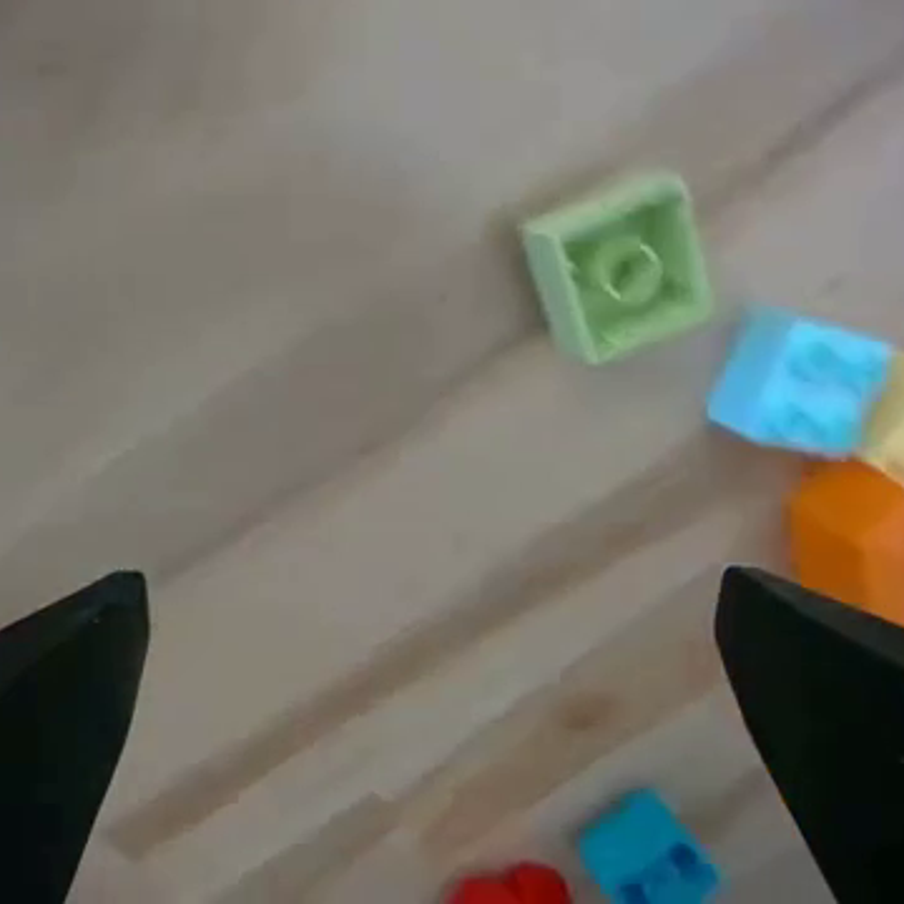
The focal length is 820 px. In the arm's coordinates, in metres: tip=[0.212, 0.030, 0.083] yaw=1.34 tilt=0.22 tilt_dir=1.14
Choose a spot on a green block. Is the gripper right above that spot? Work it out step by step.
Green block: pixel (613, 247)
Where the gripper would land: (322, 388)
Gap right in the picture ≈ 0.062 m
Gap up in the picture ≈ 0.034 m
Picture right, in the arm's axes = (cos(yaw), sin(yaw)) = (cos(1.34), sin(1.34)) = (0.229, 0.973)
Picture up, in the arm's axes = (-sin(yaw), cos(yaw)) = (-0.973, 0.229)
Move = gap right × picture right + gap up × picture up = 0.062 × (0.229, 0.973) + 0.034 × (-0.973, 0.229) = (-0.019, 0.068) m
Target = tip + move = (0.212, 0.030) + (-0.019, 0.068) = (0.193, 0.098) m
Distance to move = √((-0.019)² + 0.068²) = 0.071 m
Lined up (within 0.02 m)? 0.071 ≥ 0.02, so no
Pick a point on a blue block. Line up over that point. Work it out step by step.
Blue block: pixel (797, 390)
Where the gripper would land: (322, 388)
Gap right in the picture ≈ 0.117 m
Gap up in the picture ≈ -0.003 m
Picture right, in the arm's axes = (cos(yaw), sin(yaw)) = (cos(1.34), sin(1.34)) = (0.229, 0.973)
Picture up, in the arm's axes = (-sin(yaw), cos(yaw)) = (-0.973, 0.229)
Move = gap right × picture right + gap up × picture up = 0.117 × (0.229, 0.973) + (-0.003) × (-0.973, 0.229) = (0.030, 0.113) m
Target = tip + move = (0.212, 0.030) + (0.030, 0.113) = (0.242, 0.143) m
Distance to move = √(0.030² + 0.113²) = 0.117 m
Lined up before the move (within 0.02 m)? 0.117 ≥ 0.02, so no
